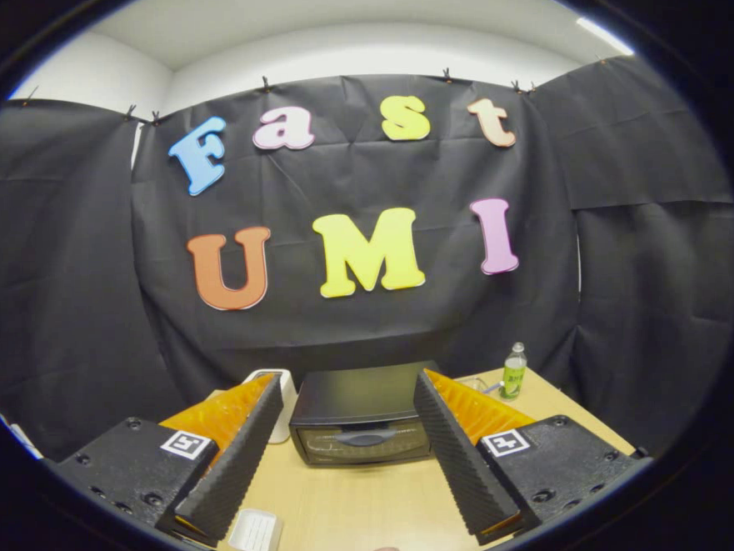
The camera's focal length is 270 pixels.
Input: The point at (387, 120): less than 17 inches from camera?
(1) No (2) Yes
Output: 1
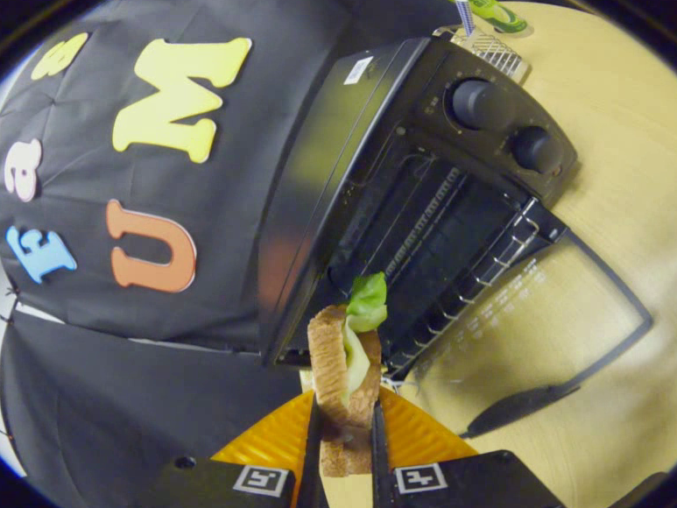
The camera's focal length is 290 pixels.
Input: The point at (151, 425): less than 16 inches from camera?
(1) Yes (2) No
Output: 2
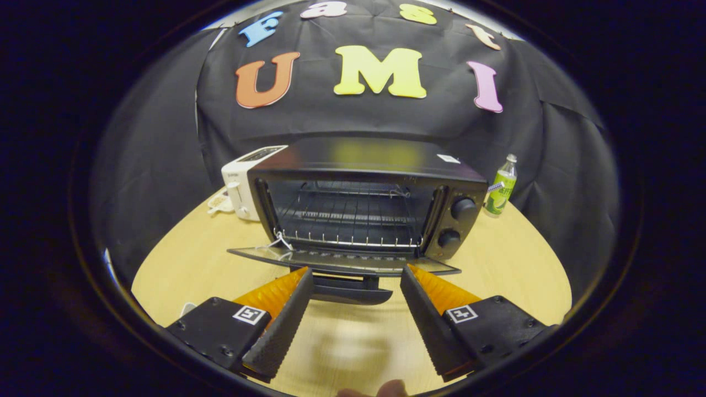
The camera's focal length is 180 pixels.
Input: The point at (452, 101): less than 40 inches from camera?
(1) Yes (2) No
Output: 1
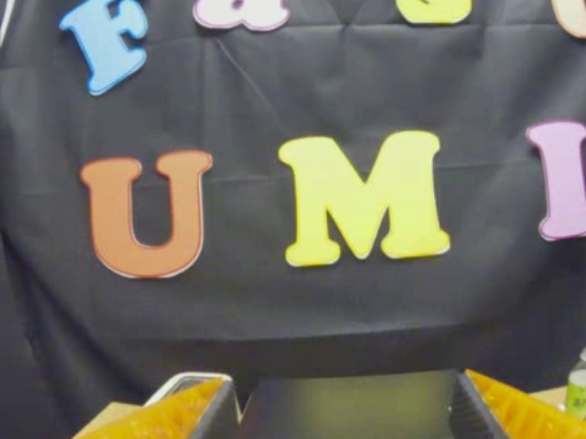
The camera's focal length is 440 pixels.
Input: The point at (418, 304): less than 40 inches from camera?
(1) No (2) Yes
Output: 2
